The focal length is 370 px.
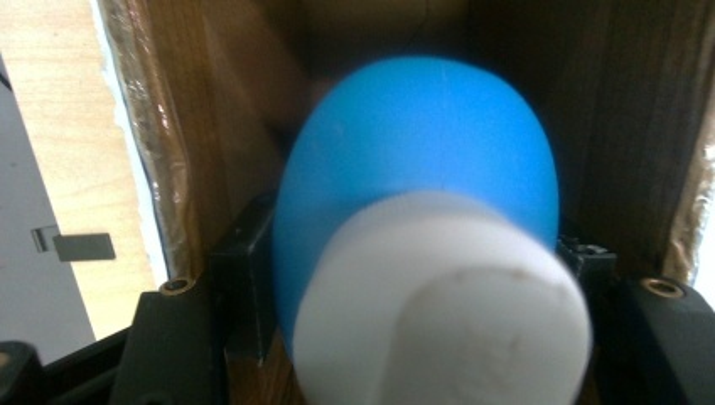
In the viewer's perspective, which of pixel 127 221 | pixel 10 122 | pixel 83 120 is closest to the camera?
pixel 83 120

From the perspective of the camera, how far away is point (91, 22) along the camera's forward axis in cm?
22.8

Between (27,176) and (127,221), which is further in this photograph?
(27,176)

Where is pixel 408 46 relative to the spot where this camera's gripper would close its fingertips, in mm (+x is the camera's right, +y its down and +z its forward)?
(20, -99, 101)

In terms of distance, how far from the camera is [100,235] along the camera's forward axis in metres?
0.274

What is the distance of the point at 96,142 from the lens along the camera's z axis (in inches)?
9.93

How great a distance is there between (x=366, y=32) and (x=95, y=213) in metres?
0.234

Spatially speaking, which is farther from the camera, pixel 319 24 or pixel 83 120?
pixel 83 120

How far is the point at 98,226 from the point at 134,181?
5.1 centimetres

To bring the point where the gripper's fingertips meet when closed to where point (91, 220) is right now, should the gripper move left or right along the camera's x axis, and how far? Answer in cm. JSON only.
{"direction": "left", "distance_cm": 20.8}

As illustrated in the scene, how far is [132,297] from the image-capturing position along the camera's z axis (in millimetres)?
290

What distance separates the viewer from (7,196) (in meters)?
0.312

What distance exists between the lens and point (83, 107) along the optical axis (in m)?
0.245

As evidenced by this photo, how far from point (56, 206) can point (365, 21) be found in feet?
0.854

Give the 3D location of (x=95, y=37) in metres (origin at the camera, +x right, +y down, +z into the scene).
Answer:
(-0.167, -0.105, 0.230)

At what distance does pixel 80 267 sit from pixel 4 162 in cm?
11.7

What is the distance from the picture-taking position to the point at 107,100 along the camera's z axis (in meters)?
0.242

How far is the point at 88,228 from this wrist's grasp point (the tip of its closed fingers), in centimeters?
26.6

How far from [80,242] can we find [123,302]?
0.190 ft

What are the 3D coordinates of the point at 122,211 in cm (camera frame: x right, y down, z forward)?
(-17.3, 0.7, 26.7)

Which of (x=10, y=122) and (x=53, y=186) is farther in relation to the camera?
(x=10, y=122)

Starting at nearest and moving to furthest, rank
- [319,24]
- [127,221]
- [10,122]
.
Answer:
[319,24], [127,221], [10,122]

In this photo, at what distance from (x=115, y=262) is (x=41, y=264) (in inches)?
4.30

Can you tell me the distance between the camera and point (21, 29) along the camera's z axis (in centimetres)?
23.3

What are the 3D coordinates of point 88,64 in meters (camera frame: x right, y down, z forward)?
(-0.175, -0.090, 0.236)

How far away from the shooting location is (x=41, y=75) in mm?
241
